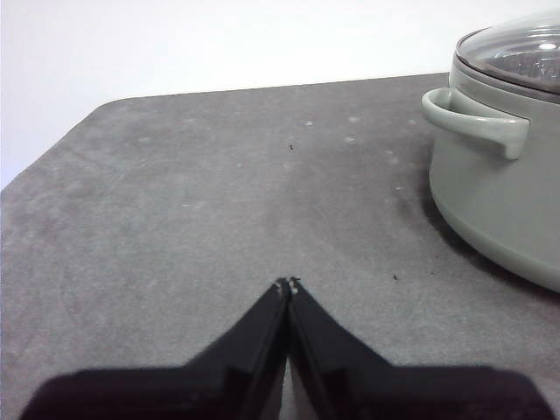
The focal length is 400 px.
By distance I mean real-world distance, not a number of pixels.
- direct distance pixel (60,344)–pixel (507,363): 28.8 centimetres
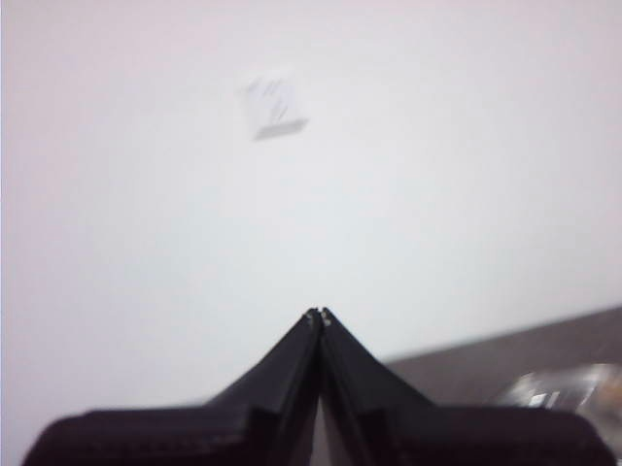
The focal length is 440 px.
- direct distance pixel (588,140)–pixel (454,126): 25.8 centimetres
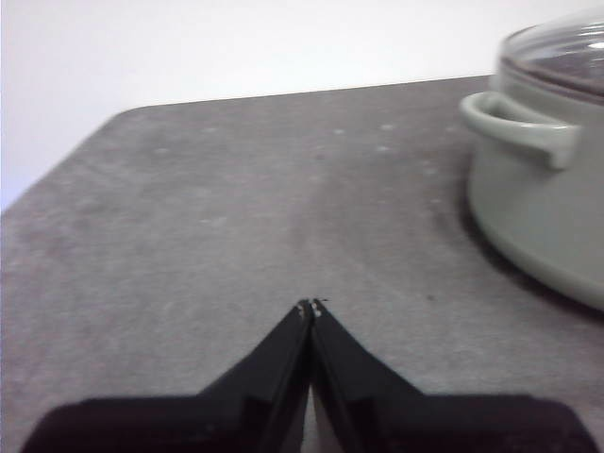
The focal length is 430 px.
- direct distance pixel (111,78)–pixel (104,185): 32.1 centimetres
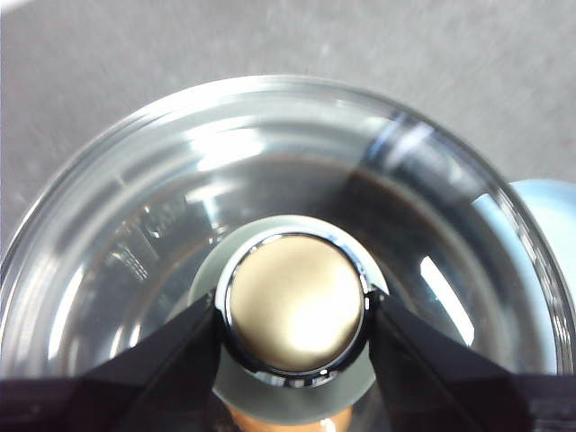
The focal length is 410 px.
- direct distance pixel (289,410)–pixel (161,254): 11.8 centimetres
